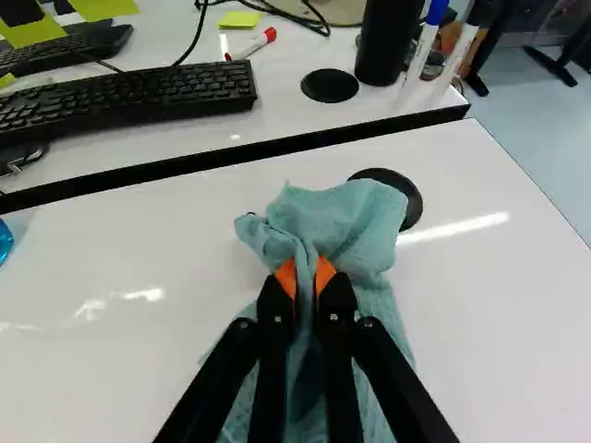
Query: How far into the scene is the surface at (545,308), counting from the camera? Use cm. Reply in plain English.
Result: The distance from the camera to the surface at (545,308) is 19.5 cm.
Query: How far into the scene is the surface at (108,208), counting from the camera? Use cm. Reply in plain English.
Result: The distance from the camera to the surface at (108,208) is 24.8 cm.
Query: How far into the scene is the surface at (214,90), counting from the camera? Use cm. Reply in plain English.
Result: The distance from the camera to the surface at (214,90) is 30.0 cm.
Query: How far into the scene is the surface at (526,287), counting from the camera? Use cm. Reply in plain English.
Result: The distance from the camera to the surface at (526,287) is 20.4 cm.
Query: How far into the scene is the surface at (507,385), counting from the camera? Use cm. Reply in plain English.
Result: The distance from the camera to the surface at (507,385) is 16.8 cm.
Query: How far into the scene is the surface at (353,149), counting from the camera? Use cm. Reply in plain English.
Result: The distance from the camera to the surface at (353,149) is 28.9 cm.
